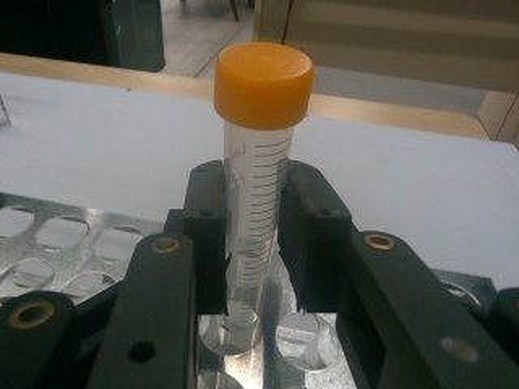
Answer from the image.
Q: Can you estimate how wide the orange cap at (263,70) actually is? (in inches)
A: 0.7
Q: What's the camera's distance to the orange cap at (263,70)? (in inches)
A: 2.4
